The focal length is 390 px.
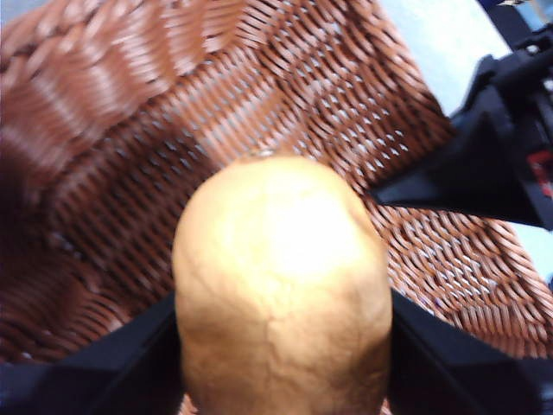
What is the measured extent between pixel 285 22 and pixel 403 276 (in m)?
0.197

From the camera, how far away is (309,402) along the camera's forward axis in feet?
0.297

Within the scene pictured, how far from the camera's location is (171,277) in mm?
231

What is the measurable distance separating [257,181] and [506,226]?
0.658 ft

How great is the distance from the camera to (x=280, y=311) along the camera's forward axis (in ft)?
0.289

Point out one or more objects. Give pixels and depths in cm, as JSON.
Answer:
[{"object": "potato", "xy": [281, 286], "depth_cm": 8.8}]

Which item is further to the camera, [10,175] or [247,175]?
[10,175]

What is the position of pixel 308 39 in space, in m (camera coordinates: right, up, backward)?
(0.016, 0.104, -0.242)

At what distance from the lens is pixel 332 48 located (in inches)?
9.51

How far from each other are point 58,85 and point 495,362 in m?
0.202

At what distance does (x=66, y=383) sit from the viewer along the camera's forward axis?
0.078m

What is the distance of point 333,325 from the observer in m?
0.091

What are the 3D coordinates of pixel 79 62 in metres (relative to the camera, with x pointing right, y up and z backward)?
(-0.096, 0.069, -0.186)

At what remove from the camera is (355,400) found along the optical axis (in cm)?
9.6

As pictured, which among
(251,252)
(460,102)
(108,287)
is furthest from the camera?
(460,102)

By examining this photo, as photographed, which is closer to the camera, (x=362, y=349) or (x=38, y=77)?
(x=362, y=349)

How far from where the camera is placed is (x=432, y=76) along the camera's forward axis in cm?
49.1

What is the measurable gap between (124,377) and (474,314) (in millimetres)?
267
